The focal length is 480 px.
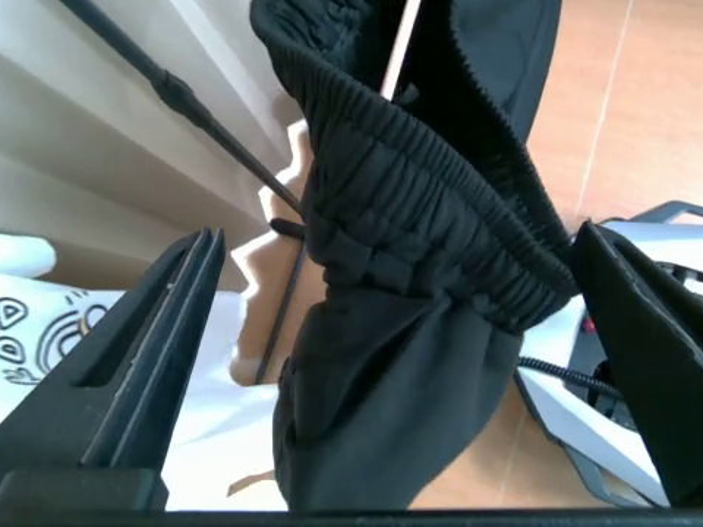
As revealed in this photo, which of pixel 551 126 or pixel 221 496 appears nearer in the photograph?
pixel 221 496

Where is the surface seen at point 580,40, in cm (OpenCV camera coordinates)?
(63.3, -61.8, 129.1)

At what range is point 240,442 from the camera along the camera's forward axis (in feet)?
1.763

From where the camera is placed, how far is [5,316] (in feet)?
1.594

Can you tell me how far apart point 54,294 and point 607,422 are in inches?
37.41

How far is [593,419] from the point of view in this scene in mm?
916

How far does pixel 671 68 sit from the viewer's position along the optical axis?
1.211 meters

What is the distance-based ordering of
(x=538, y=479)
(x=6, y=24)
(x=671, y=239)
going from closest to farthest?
(x=6, y=24) → (x=671, y=239) → (x=538, y=479)

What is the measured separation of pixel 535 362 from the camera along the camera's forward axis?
0.943 metres

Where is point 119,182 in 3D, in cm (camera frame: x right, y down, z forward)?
(-40.4, -14.2, 83.6)

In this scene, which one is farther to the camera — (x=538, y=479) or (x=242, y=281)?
(x=242, y=281)

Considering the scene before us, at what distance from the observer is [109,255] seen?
0.803 m

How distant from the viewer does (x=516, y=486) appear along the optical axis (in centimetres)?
111.4

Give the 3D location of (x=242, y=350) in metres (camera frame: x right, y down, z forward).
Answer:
(-0.305, 0.244, 1.343)

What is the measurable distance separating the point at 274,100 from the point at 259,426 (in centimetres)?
82.5

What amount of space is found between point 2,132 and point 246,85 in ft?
1.686

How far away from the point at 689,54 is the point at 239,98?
1147 mm

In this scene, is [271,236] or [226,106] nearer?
[226,106]

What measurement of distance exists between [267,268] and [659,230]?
96.9 centimetres

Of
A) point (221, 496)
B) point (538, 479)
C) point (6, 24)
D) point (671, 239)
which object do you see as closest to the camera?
point (221, 496)

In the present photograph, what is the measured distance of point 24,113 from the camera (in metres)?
0.647

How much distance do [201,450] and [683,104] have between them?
1359mm

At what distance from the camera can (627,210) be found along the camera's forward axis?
117.0 centimetres
